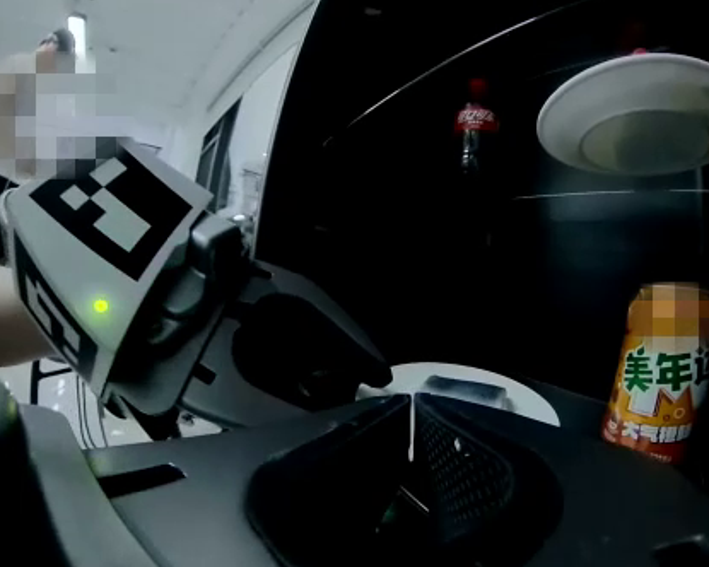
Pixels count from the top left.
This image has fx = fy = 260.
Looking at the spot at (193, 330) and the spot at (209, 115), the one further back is the spot at (209, 115).
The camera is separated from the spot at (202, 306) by 12.4 cm.
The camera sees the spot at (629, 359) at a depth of 10.1 cm.
